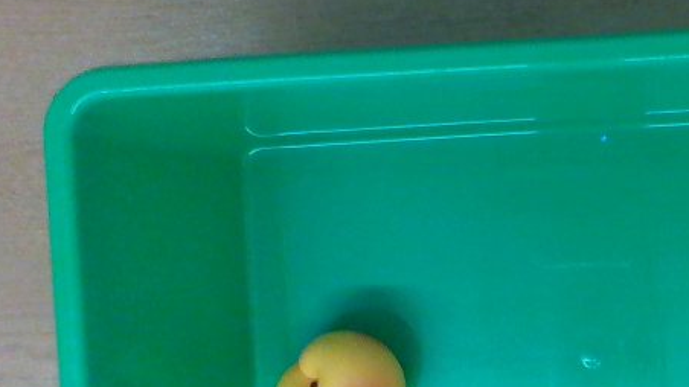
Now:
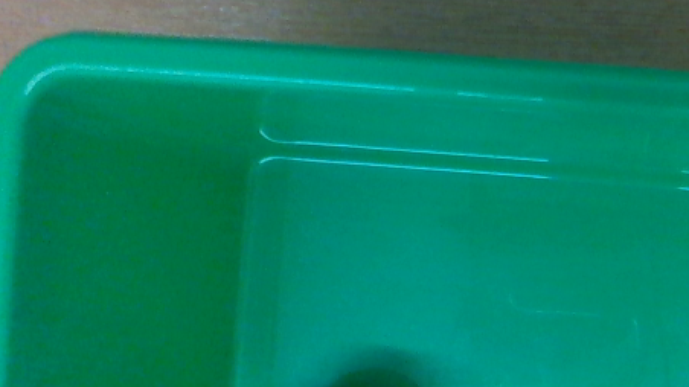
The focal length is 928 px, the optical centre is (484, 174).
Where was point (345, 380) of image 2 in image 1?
[339, 315]
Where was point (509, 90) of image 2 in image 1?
[409, 70]
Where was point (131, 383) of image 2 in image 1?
[173, 327]
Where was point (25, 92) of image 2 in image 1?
[69, 116]
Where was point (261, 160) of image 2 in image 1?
[250, 152]
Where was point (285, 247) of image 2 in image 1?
[279, 217]
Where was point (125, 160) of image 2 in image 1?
[146, 160]
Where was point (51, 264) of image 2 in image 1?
[103, 239]
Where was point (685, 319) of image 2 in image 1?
[596, 231]
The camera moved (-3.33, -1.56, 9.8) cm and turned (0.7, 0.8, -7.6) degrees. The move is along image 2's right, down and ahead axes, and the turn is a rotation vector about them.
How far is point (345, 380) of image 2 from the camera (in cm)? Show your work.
Match in image 1: (339, 315)
Lens distortion: small
Corrected for the turn = (339, 315) rotated by (-0.7, -0.8, 7.6) degrees = (307, 306)
Shift in y = 306 − 380 = -74 px
Pixels from centre = 306 − 174 = 132 px
Depth = (focal length × move down − pixels from centre × move ahead) / shift = (928 × (-1.56) − 132 × 9.8) / (-74) = (-1447.68 − 1293.6) / (-74) = -2741.28 / (-74) = 37.0 cm
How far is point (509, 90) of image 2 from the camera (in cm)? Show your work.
Match in image 1: (409, 70)
Lens distortion: small
Corrected for the turn = (409, 70) rotated by (-0.7, -0.8, 7.6) degrees = (410, 71)
Shift in x = 410 − 509 = -99 px
Pixels from centre = 410 − 484 = -74 px
Depth = (focal length × move right − pixels from centre × move ahead) / shift = (928 × (-3.33) − (-74) × 9.8) / (-99) = (-3090.24 − (-725.2)) / (-99) = -2365.04 / (-99) = 23.9 cm
